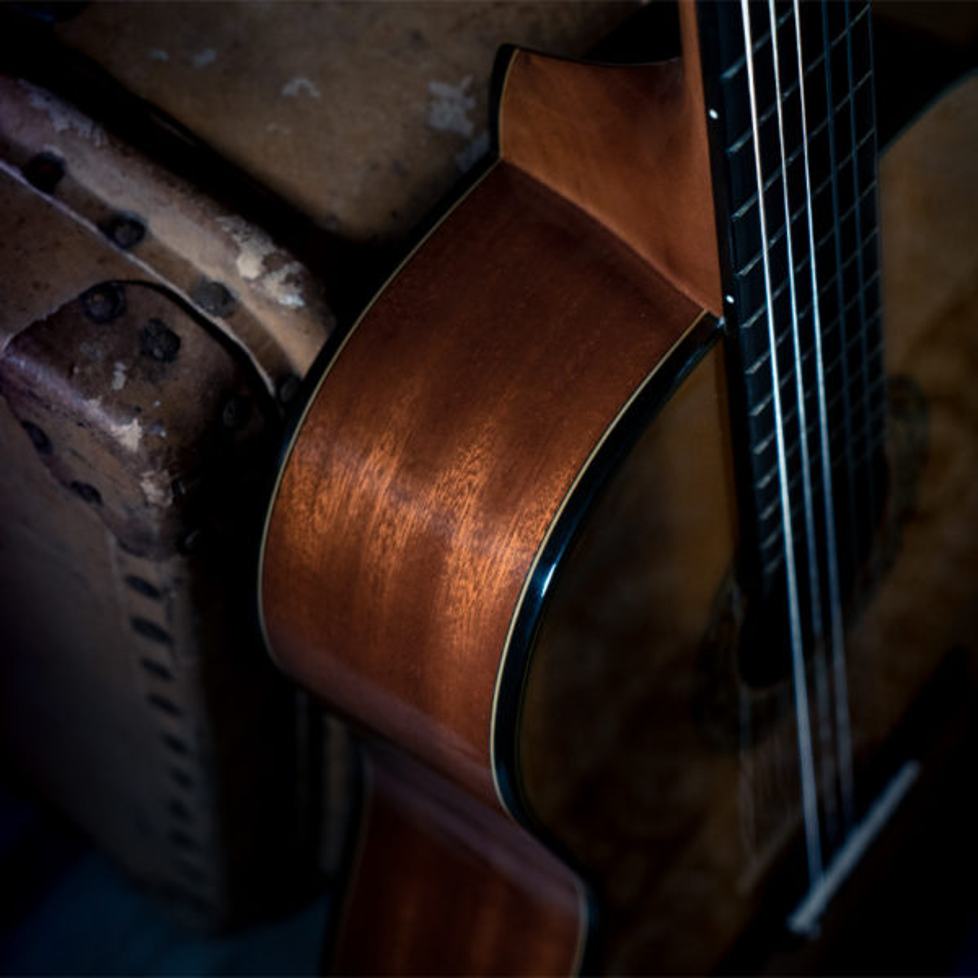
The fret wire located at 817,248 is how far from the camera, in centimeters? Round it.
The fret wire located at 817,248 lies at roughly 67 cm from the camera.
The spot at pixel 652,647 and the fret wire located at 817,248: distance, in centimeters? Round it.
The distance separating the spot at pixel 652,647 and the fret wire located at 817,248 is roughly 15 cm.
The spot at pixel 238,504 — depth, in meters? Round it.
Relative to the camera, the spot at pixel 238,504 sits at a depth of 0.72 m.
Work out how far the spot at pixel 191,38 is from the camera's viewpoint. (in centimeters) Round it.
Relative to the camera, the spot at pixel 191,38 sits at a depth of 74 cm.
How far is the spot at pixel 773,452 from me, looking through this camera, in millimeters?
From the lens, the spot at pixel 773,452 is about 695 mm away.
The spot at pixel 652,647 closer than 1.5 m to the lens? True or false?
true
